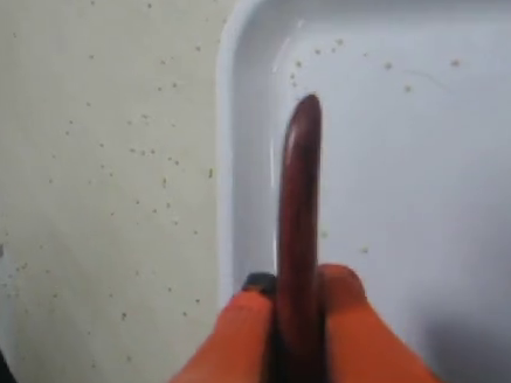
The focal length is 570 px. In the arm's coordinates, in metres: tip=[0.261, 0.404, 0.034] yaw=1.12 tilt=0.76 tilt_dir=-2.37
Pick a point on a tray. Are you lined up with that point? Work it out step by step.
Tray: at (480, 138)
Going straight down, the gripper lands at: (425, 266)
Error right in the image ≈ 0.013 m
Error up in the image ≈ 0.037 m
Image right, in the arm's axes = (cos(yaw), sin(yaw)) = (cos(1.12), sin(1.12)) = (0.436, 0.900)
Image up, in the arm's axes = (-sin(yaw), cos(yaw)) = (-0.900, 0.436)
Move = error right × image right + error up × image up = 0.013 × (0.436, 0.900) + 0.037 × (-0.900, 0.436) = (-0.028, 0.028) m
Goal = tip + move = (0.261, 0.404) + (-0.028, 0.028) = (0.233, 0.432) m
Distance to move = √((-0.028)² + 0.028²) = 0.040 m
Lined up (within 0.02 m)? 0.040 ≥ 0.02, so no
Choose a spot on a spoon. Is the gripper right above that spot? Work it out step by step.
Spoon: at (298, 197)
Going straight down, the gripper lands at: (425, 266)
Error right in the image ≈ 0.019 m (as if seen from straight overhead; perspective puts the point's pixel left of the landing spot)
Error up in the image ≈ 0.032 m
Image right, in the arm's axes = (cos(yaw), sin(yaw)) = (cos(1.12), sin(1.12)) = (0.436, 0.900)
Image up, in the arm's axes = (-sin(yaw), cos(yaw)) = (-0.900, 0.436)
Move = error right × image right + error up × image up = 0.019 × (0.436, 0.900) + 0.032 × (-0.900, 0.436) = (-0.021, 0.031) m
Goal = tip + move = (0.261, 0.404) + (-0.021, 0.031) = (0.240, 0.435) m
Distance to move = √((-0.021)² + 0.031²) = 0.037 m
Lined up (within 0.02 m)? 0.037 ≥ 0.02, so no
